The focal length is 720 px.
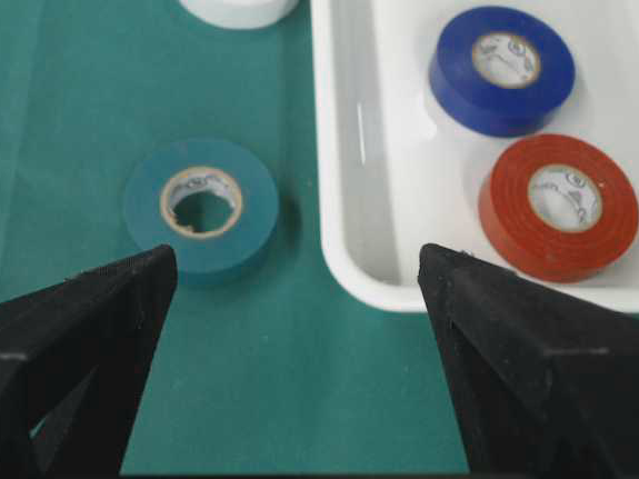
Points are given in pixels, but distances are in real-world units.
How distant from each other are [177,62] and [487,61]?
16.7 centimetres

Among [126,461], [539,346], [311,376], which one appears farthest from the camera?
[311,376]

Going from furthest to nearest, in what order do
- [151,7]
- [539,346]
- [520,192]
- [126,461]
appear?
1. [151,7]
2. [520,192]
3. [126,461]
4. [539,346]

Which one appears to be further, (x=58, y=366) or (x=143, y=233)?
(x=143, y=233)

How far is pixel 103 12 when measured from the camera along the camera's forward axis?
0.39m

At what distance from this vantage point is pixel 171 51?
0.39 m

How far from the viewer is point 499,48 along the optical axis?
1.288 ft

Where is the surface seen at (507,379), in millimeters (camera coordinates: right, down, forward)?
(27, 20, 103)

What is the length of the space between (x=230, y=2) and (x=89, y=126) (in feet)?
0.33

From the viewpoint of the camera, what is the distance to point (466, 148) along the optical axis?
1.243ft

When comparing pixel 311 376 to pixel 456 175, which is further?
pixel 456 175

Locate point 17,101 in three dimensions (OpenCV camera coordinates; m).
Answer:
(-0.152, -0.069, 0.361)

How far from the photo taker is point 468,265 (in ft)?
0.43

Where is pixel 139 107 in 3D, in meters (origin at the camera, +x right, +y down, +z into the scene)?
(-0.092, -0.068, 0.368)

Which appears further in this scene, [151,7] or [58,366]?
[151,7]

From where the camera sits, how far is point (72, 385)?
0.10 m

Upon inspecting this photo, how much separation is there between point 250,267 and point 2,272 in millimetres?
110

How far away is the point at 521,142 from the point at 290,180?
0.12m

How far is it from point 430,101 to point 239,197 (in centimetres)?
12.5

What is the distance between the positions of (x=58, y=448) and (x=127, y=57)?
300 mm

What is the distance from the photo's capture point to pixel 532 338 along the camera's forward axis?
3.74 inches

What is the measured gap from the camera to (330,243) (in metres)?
0.30

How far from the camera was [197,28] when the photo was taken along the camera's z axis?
395mm
